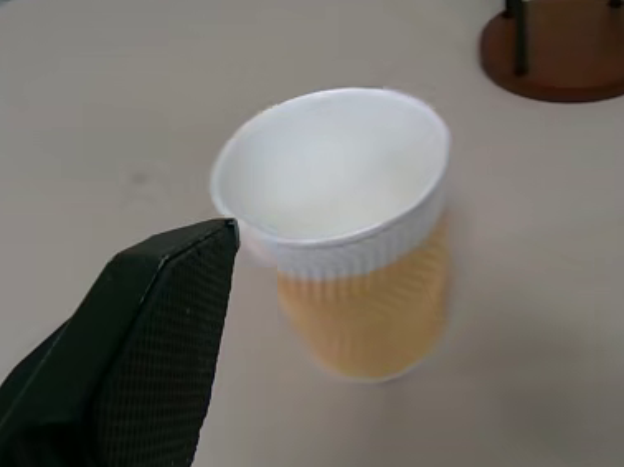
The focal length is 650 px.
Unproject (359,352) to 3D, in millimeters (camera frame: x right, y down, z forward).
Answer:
(16, 40, 221)

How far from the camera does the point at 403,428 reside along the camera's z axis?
9.02 inches

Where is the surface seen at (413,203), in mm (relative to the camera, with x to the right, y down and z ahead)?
(28, -8, 175)

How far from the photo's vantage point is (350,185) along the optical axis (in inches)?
8.76

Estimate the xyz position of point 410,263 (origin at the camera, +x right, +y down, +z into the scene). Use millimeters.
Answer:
(29, 9, 192)

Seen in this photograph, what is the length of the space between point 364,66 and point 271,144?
192 millimetres

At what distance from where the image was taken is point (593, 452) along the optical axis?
20.0 centimetres

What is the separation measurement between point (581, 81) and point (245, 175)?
20.6cm

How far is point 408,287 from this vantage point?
0.201 meters

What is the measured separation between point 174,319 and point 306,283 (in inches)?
4.39

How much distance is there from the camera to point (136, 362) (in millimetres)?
69

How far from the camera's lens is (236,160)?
0.682ft

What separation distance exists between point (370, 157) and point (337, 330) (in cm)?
5.8

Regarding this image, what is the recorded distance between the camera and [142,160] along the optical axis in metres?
0.382

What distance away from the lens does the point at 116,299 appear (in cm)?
7.3

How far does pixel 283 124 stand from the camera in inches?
8.67

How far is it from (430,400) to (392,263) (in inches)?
2.89
